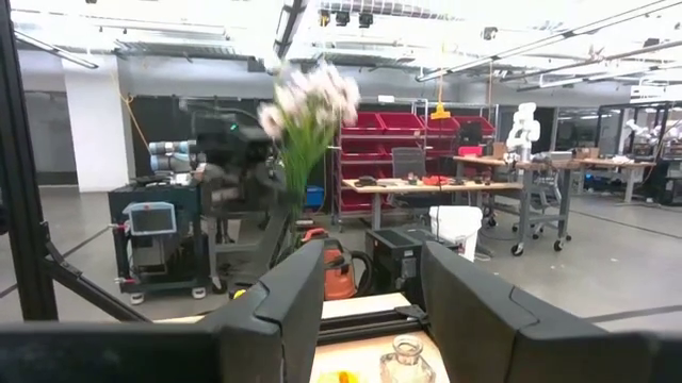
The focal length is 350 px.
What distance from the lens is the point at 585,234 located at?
13.841 feet

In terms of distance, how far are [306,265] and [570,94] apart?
6861 millimetres

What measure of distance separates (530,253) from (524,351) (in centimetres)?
414.2

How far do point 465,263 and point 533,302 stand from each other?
0.02 meters

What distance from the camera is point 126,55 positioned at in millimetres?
4868

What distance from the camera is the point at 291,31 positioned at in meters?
3.48

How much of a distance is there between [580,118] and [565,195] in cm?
265.6

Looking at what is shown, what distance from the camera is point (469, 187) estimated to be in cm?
344.2

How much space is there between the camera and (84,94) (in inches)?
187.51

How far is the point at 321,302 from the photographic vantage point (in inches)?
3.65

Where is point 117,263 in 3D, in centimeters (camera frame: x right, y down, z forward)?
(-165.9, 51.8, 251.4)

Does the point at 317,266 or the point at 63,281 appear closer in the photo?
the point at 317,266

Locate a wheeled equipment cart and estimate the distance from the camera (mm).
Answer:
(155, 239), 2584 mm

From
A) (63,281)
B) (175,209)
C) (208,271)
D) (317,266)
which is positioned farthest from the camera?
(208,271)

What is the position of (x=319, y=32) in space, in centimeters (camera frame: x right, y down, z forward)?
(-32.4, -222.4, 473.2)

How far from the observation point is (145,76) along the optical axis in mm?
4910

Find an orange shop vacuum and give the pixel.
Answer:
[336, 270]

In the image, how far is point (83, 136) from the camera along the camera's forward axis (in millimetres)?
4803

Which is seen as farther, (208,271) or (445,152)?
(445,152)
